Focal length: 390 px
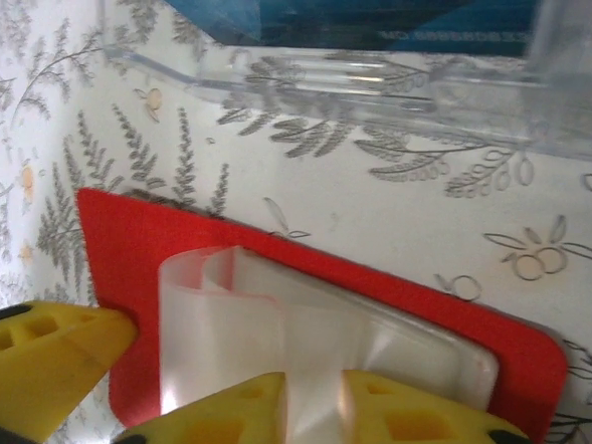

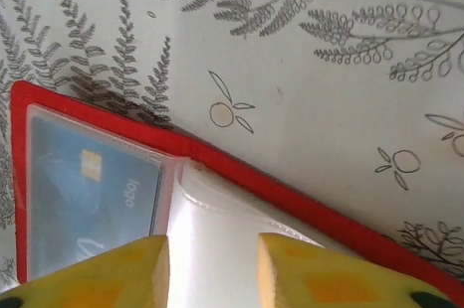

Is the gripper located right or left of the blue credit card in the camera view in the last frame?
Right.

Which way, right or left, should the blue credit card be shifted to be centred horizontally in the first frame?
Left.

